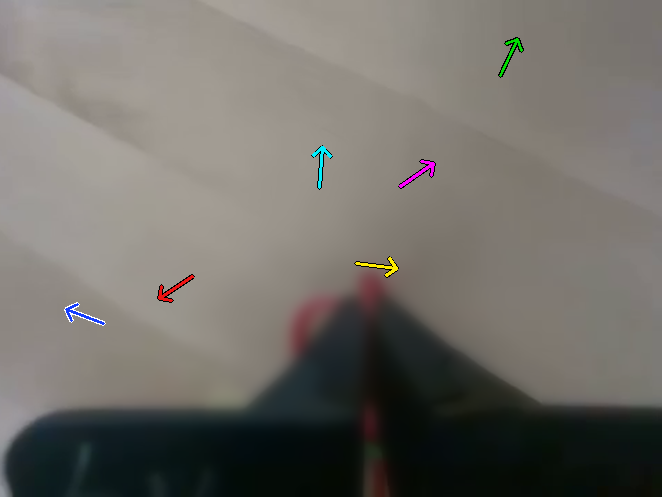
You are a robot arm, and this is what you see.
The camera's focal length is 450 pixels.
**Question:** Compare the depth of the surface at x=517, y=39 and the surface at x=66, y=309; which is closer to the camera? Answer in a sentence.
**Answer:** The surface at x=517, y=39 is the nearer one.

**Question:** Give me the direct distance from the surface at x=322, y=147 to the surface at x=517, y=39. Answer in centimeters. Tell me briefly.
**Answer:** Approximately 5.7cm.

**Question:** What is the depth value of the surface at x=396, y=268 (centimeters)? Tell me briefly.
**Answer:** 12.0cm, roughly.

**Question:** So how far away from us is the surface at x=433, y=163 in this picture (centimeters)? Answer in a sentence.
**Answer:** It's 11.9cm away.

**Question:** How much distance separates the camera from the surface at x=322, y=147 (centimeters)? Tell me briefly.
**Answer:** Close to 12.4cm.

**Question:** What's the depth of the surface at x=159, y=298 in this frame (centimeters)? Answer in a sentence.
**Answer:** The surface at x=159, y=298 sits about 13.2cm away.

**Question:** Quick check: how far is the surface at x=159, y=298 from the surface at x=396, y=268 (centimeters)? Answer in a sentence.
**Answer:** It comes to 7.1cm.

